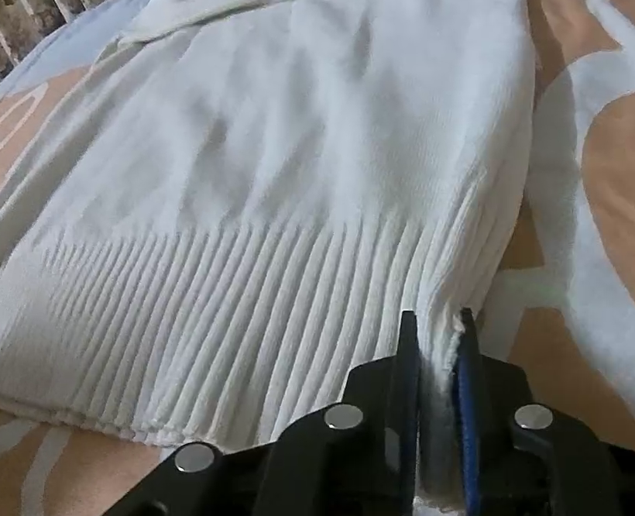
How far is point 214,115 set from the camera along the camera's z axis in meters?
0.24

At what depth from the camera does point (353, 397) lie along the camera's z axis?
9.1 centimetres

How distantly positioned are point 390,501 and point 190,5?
0.45m

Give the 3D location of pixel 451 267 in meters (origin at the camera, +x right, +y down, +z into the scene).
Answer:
(0.038, 0.003, 0.132)

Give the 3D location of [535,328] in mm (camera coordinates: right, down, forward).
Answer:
(60, 21, 124)

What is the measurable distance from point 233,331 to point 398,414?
81 millimetres

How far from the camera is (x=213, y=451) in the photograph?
0.252ft

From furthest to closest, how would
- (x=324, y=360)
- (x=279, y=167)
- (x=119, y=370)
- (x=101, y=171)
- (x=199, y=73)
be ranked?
(x=199, y=73) > (x=101, y=171) > (x=279, y=167) > (x=119, y=370) > (x=324, y=360)

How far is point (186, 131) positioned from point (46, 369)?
13.9cm

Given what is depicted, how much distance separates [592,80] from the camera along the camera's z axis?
0.17 meters

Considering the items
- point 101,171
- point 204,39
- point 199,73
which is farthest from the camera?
point 204,39

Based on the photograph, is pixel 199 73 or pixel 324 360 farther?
pixel 199 73

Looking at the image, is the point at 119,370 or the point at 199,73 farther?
the point at 199,73

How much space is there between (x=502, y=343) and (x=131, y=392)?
0.404ft

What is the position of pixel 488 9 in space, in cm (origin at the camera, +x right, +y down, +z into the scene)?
(8.9, -13.6, 22.4)

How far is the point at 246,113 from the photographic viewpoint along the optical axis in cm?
23.5

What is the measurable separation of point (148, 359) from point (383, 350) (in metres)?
0.09

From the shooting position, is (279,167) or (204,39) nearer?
(279,167)

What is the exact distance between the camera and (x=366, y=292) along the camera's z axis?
144 millimetres

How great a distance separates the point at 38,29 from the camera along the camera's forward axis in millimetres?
877

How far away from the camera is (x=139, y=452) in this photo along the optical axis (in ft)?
0.47

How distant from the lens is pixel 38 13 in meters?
0.85

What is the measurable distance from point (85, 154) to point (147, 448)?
20.9 centimetres
